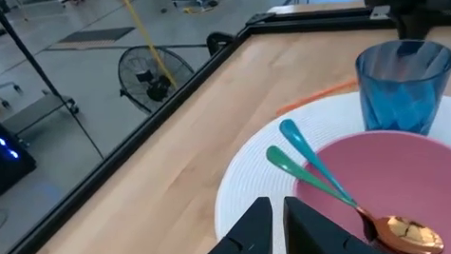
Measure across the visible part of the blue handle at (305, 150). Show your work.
Actual size ≈ 8.7 cm
Opposite edges: (282, 121), (341, 195)
Size in pixels = √((341 - 282)² + (195 - 121)²) = 95 px
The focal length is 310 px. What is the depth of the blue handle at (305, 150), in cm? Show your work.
Depth = focal length × actual size / size in pixels = 310 × 8.7 / 95 = 28.4 cm
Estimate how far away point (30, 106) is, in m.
2.932
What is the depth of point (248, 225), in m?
0.081
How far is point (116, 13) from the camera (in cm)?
522.2
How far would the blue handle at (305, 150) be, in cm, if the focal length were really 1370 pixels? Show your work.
Depth = focal length × actual size / size in pixels = 1370 × 8.7 / 95 = 125.5 cm
